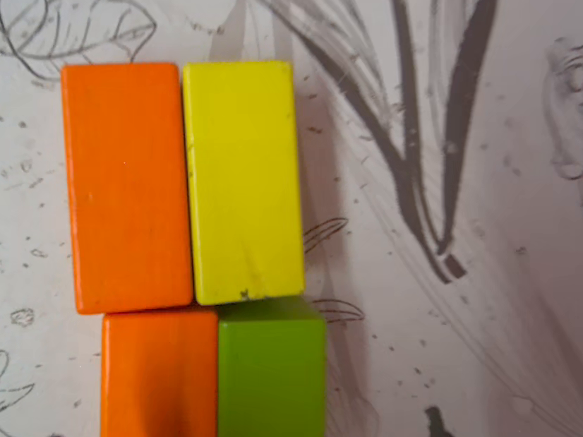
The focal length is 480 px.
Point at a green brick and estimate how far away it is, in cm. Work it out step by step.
Position in the image: (270, 334)
Endpoints: (218, 429), (324, 429)
Size in pixels = 324 - 218 = 106 px
Physical size ≈ 2.9 cm
Distance from the camera = focal length * physical size / size in pixels = 480 * 2.9 / 106 = 13.1 cm
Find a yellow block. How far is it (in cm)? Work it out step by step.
Position in the image: (238, 96)
Endpoints: (189, 185), (297, 178)
Size in pixels = sqrt((297 - 189)^2 + (185 - 178)^2) = 108 px
Physical size ≈ 2.9 cm
Distance from the camera = focal length * physical size / size in pixels = 480 * 2.9 / 108 = 12.9 cm
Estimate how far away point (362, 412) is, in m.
0.16
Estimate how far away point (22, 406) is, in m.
0.15
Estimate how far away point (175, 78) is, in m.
0.12
